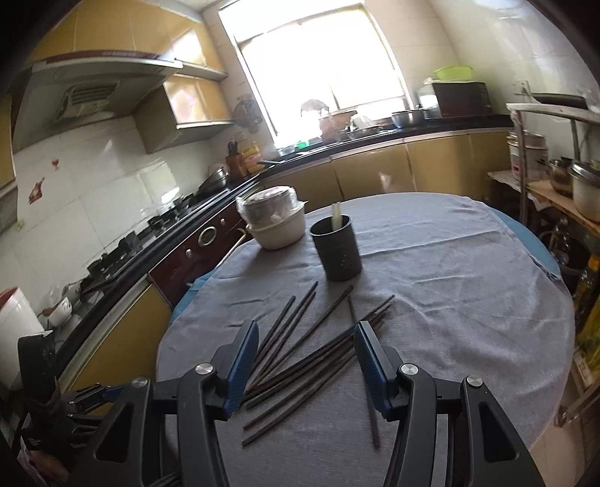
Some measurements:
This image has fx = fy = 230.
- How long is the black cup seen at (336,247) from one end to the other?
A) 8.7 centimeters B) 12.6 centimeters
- B)
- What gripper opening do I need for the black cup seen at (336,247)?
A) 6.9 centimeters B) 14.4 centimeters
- A)
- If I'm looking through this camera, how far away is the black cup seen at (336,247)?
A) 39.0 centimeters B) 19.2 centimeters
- A)
